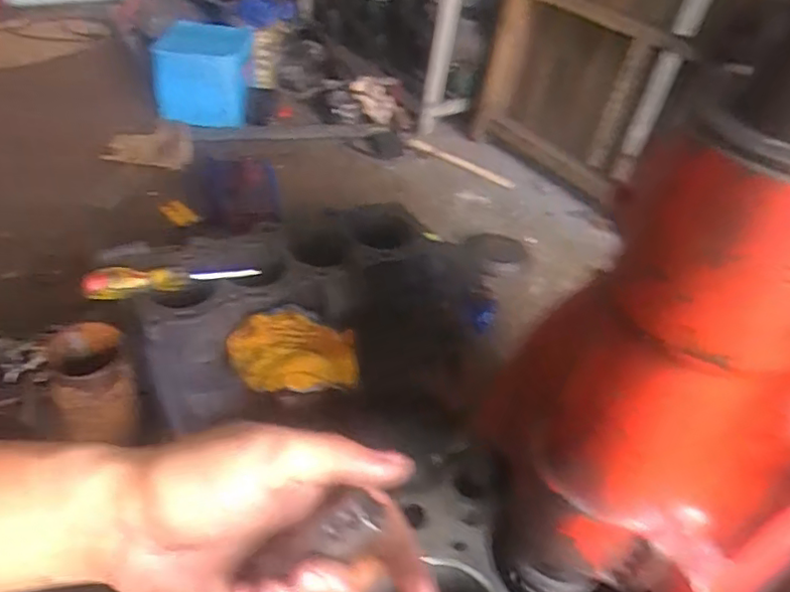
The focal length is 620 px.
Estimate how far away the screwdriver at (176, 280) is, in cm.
73.7
